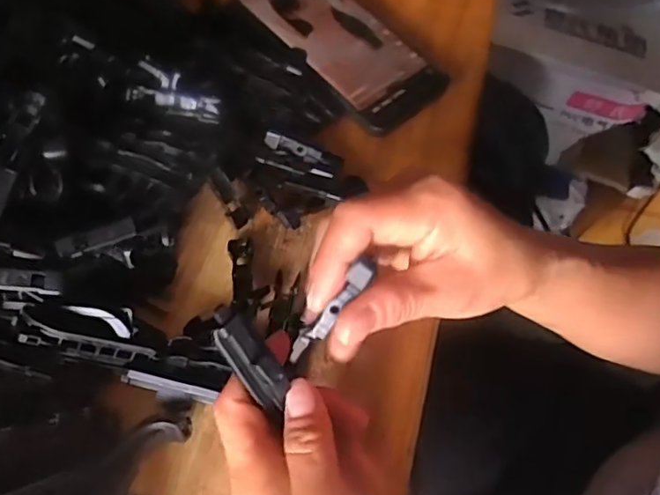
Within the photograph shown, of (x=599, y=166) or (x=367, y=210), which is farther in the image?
(x=599, y=166)

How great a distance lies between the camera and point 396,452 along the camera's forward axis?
1.019 feet

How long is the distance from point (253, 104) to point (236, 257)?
3.97 inches

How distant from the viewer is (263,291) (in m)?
0.334

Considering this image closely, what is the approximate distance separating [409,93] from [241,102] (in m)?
0.121

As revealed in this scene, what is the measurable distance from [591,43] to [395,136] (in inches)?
21.76

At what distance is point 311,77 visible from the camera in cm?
40.0

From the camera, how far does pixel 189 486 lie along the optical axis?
0.289m

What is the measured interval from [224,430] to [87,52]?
205 mm

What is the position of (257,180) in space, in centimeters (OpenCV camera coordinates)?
(-4.7, -4.3, 36.4)

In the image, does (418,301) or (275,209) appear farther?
(275,209)

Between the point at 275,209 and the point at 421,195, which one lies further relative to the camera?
the point at 275,209

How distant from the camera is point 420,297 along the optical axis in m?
0.250

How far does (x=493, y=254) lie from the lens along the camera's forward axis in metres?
0.256

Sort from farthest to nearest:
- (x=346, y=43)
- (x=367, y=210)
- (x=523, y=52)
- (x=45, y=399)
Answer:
(x=523, y=52) → (x=346, y=43) → (x=45, y=399) → (x=367, y=210)

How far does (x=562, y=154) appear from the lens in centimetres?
91.8

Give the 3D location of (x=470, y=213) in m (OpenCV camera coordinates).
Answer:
(0.057, -0.014, 0.252)

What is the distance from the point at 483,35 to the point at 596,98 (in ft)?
1.456

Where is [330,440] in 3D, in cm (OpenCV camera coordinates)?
(-0.1, 7.7, 23.7)

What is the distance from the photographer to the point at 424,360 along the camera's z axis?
0.340 meters

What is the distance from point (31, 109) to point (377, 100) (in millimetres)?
228

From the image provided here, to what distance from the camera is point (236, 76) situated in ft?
1.183

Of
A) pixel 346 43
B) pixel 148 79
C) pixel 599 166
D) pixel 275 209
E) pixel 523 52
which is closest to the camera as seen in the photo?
pixel 148 79
